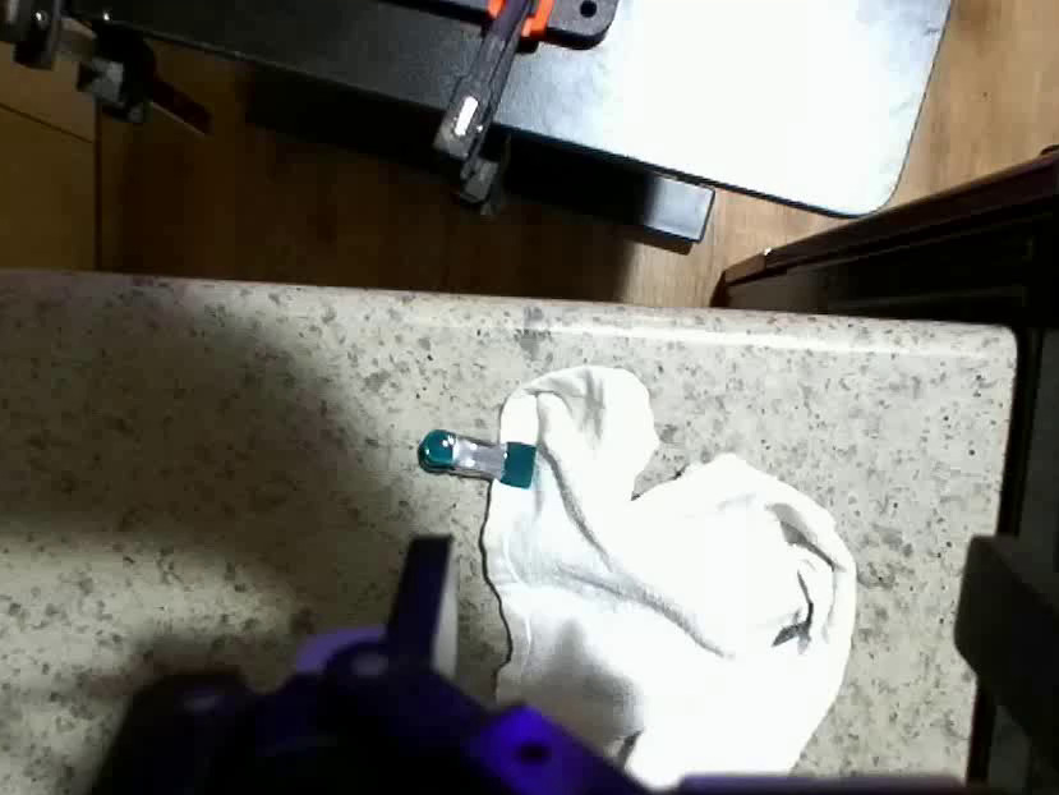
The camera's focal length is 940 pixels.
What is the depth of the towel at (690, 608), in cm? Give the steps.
Actual span ~ 19.4 cm
Edges: (490, 495), (837, 691)
Span in pixels = sqrt((837 - 490)**2 + (691 - 495)**2) = 399 px
Depth = focal length * actual span / span in pixels = 940 * 19.4 / 399 = 45.7 cm
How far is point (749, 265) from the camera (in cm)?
108.7
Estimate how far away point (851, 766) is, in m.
0.485
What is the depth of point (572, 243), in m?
1.308
